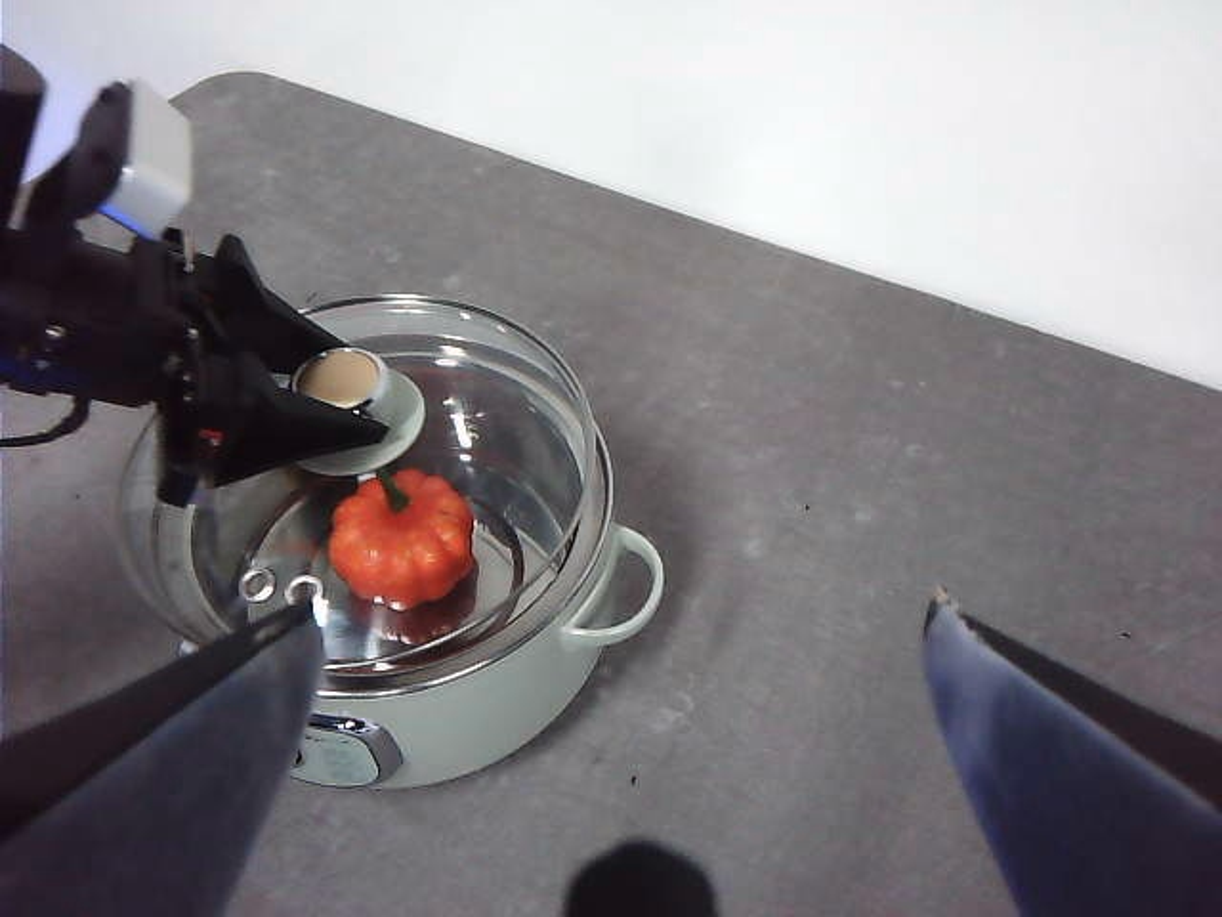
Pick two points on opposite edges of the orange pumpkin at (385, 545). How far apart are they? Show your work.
True size: about 8.1 cm
Opposite edges: (331, 561), (474, 519)
Apparent size = sqrt((474 - 331)^2 + (561 - 519)^2) = 149 px
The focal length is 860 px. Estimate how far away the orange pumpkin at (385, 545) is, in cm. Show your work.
Distance from the camera = focal length * true size / apparent size = 860 * 8.1 / 149 = 46.8 cm
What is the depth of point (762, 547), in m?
0.610
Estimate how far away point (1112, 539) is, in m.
0.633
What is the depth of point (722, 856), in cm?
47.7
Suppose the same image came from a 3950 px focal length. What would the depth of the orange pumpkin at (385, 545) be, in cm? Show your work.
Distance from the camera = focal length * true size / apparent size = 3950 * 8.1 / 149 = 214.7 cm
